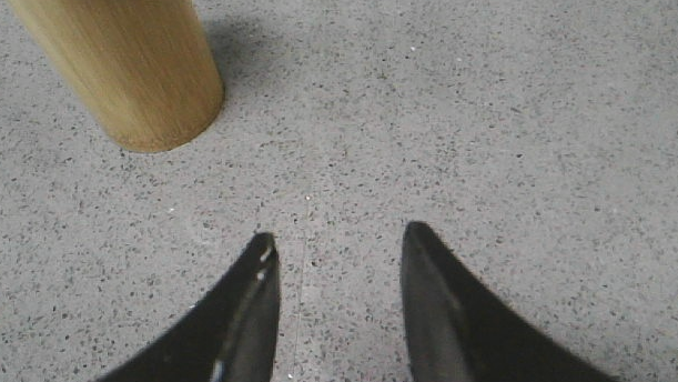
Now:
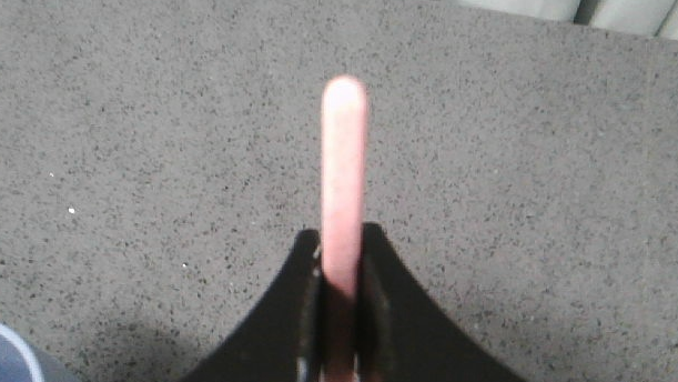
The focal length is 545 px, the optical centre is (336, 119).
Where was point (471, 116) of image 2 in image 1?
out of view
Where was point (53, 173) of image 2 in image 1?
out of view
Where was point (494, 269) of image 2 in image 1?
out of view
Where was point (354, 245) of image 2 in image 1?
moved
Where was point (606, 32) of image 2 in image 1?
out of view
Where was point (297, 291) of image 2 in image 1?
on the gripper
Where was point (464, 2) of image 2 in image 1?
out of view
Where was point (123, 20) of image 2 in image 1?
out of view
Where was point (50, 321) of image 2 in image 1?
out of view
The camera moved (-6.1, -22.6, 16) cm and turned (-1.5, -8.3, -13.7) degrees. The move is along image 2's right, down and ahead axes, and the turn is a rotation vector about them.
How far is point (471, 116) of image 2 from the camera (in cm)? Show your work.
Match in image 1: out of view, so can't triangulate
Depth by eye ≈ 35.0 cm
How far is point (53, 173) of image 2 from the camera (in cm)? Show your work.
Match in image 1: out of view, so can't triangulate
Depth by eye ≈ 34.2 cm
